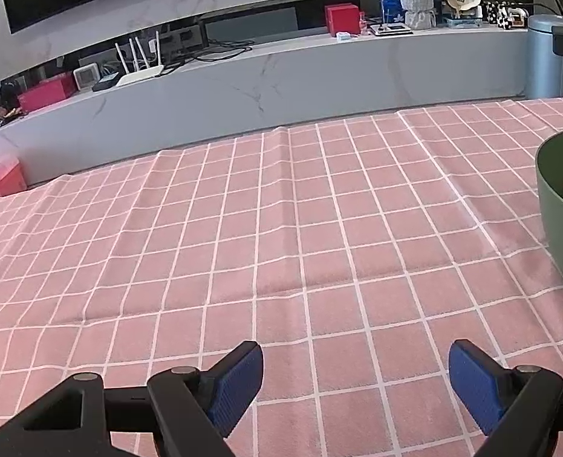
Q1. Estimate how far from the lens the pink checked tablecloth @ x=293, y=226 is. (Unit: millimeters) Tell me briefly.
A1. The pink checked tablecloth @ x=293, y=226 lies at roughly 408 millimeters from the camera.

